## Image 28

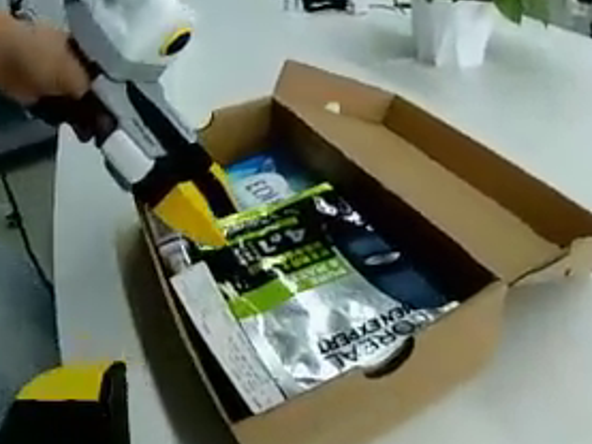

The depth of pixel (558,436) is 22.2 cm.
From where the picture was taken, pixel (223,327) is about 24.4 cm away.
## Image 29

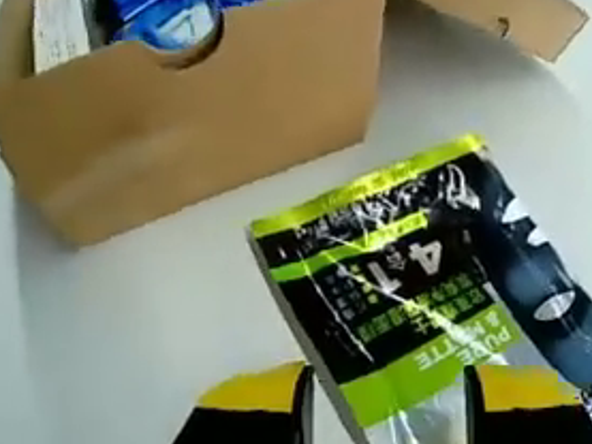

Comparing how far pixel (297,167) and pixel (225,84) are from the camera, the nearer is pixel (225,84).
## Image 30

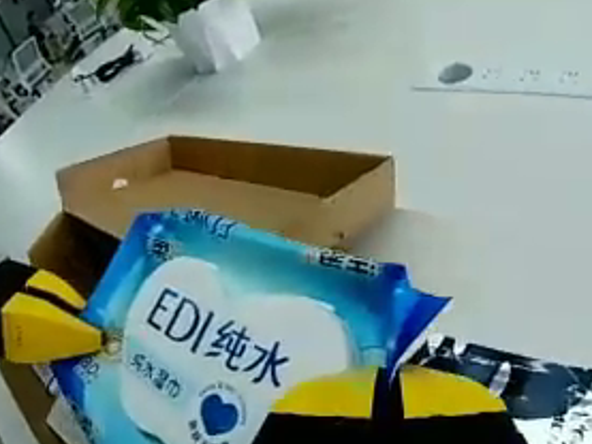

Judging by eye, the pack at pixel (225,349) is 15.5 cm from the camera.
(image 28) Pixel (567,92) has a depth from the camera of 62.0 cm.
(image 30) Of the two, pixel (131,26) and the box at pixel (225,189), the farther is pixel (131,26).
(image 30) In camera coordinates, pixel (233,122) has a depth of 59.2 cm.
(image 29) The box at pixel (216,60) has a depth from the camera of 14.7 cm.
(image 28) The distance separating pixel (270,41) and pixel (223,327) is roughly 79.2 cm.
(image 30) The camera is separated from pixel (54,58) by 513.4 cm.
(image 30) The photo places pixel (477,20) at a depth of 51.9 cm.
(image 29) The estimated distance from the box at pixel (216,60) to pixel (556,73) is 22.8 cm.
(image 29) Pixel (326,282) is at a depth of 18.2 cm.
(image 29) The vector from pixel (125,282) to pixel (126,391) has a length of 4.8 cm.
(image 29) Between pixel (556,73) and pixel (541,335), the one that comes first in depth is pixel (541,335).
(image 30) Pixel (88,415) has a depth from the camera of 17.4 cm.
